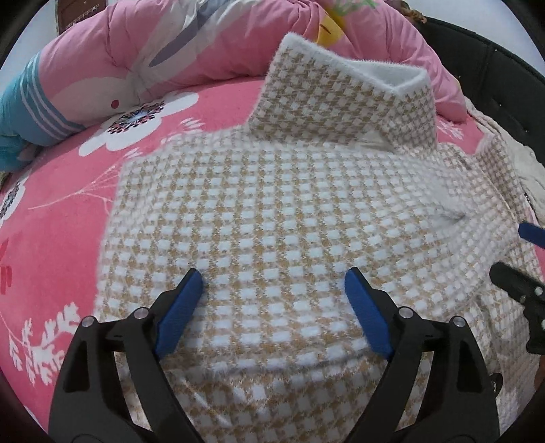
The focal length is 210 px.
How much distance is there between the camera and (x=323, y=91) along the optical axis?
162 mm

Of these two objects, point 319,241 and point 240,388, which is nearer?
point 240,388

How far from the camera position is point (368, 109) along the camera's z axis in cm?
16.5

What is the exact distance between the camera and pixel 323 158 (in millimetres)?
175

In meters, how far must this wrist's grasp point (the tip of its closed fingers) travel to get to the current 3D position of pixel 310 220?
0.040

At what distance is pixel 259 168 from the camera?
0.166 meters

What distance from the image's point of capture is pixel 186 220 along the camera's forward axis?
13.5 centimetres

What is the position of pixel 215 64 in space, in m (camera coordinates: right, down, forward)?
(-0.118, -0.303, 0.323)

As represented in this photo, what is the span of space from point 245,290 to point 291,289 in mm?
24

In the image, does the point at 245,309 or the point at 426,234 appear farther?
the point at 426,234

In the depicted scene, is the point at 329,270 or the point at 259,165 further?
the point at 259,165

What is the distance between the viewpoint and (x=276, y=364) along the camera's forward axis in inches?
3.26

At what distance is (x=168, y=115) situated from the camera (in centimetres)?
28.1

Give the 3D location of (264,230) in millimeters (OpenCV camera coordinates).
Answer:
(-6, 8, 129)

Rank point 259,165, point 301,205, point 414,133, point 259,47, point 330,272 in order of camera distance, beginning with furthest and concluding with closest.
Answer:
point 259,47
point 414,133
point 259,165
point 301,205
point 330,272

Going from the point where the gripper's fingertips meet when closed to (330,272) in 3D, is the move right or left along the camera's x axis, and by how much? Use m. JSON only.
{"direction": "right", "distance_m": 0.032}

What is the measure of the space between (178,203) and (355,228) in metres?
0.126

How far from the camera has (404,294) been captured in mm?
100

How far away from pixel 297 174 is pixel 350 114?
3.29 inches

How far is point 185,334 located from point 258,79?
441mm

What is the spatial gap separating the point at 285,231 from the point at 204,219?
5.4 cm

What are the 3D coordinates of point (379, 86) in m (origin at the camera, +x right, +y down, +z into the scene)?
(0.095, -0.119, 0.145)

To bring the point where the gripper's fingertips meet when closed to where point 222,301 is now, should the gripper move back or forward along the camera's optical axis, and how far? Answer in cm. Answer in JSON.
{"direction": "back", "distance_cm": 2.8}

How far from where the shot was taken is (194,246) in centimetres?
12.4

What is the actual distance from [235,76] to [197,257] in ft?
1.347

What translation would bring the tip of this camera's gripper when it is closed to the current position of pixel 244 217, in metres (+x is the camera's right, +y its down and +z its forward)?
(-0.020, -0.035, 0.005)

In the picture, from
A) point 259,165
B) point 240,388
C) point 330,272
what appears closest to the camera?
point 240,388
